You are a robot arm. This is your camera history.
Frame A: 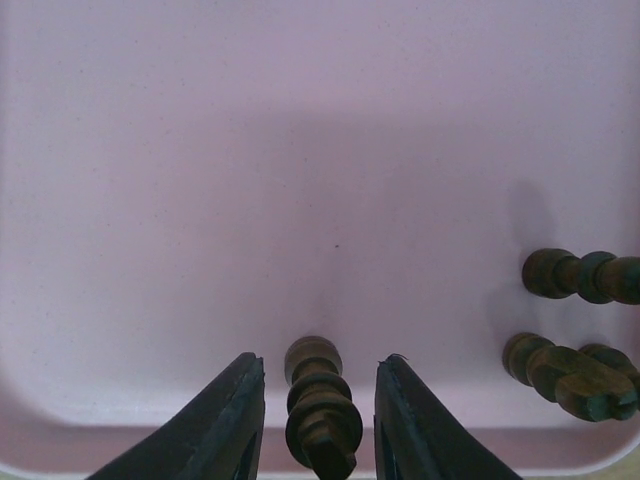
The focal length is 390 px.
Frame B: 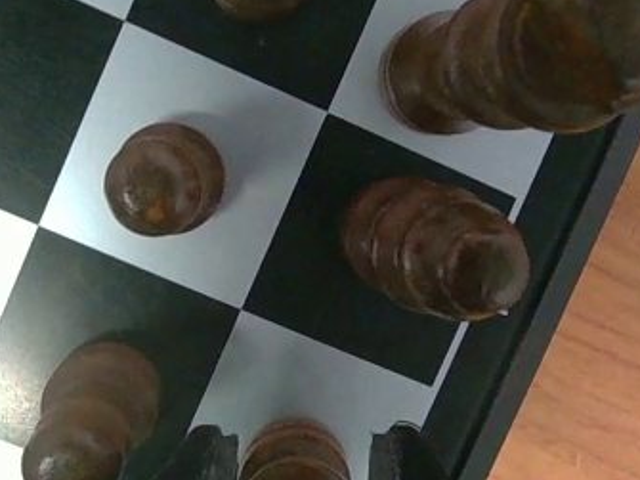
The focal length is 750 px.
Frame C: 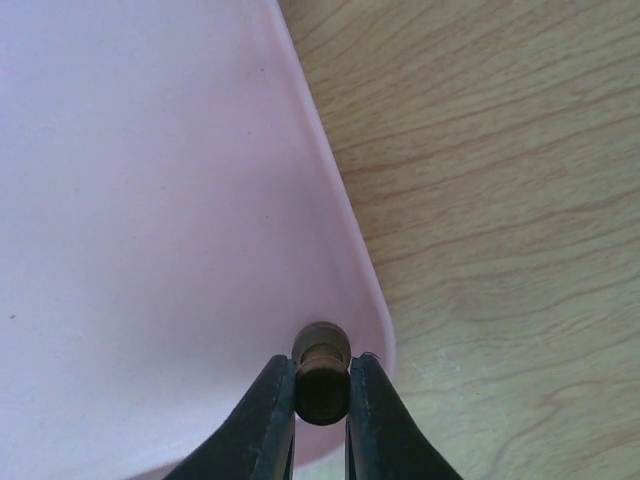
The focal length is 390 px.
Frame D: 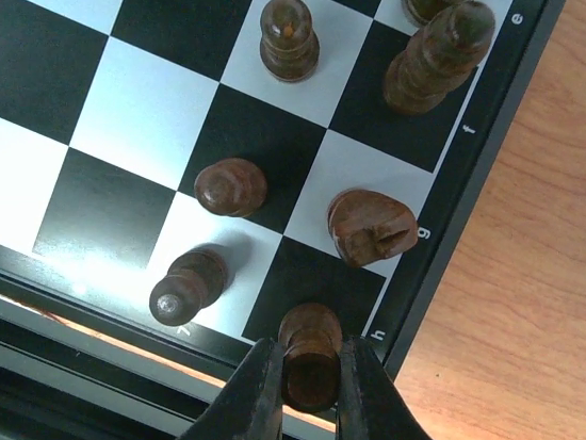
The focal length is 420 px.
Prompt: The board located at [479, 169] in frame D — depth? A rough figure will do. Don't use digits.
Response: one hundred fourteen millimetres

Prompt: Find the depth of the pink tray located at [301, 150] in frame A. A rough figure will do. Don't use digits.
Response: one hundred twenty-six millimetres

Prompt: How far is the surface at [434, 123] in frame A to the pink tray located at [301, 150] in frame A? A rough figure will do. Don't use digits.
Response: forty-five millimetres

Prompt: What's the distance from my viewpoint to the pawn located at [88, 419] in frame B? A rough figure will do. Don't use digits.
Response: eighty-nine millimetres

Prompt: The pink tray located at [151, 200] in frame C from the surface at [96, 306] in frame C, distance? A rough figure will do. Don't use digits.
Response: thirty-seven millimetres

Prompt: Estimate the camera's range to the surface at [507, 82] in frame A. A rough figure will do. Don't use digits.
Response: one hundred thirty-one millimetres

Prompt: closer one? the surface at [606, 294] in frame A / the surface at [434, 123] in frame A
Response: the surface at [606, 294] in frame A

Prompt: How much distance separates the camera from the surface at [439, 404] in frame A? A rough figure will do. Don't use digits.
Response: sixty-eight millimetres

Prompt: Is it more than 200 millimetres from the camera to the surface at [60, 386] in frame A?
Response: nope

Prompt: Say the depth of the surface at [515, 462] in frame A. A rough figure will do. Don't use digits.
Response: one hundred twenty-four millimetres

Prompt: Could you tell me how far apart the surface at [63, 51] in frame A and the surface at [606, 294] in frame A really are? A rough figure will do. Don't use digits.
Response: one hundred seventy-one millimetres

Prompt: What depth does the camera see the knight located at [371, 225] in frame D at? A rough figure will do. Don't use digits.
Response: eighty millimetres

